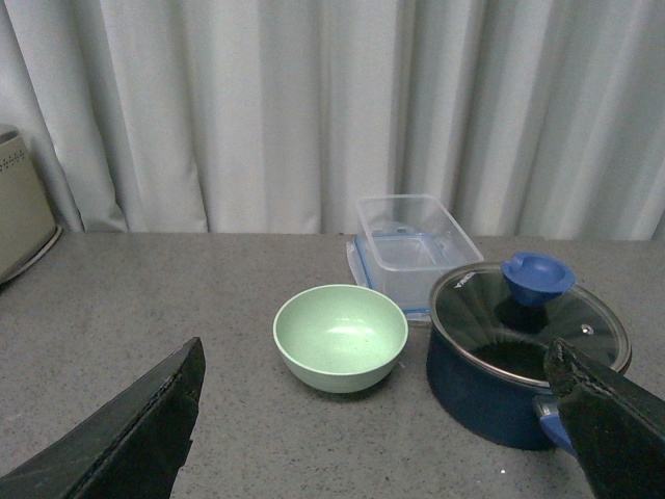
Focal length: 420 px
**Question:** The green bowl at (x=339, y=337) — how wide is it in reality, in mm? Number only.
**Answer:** 133

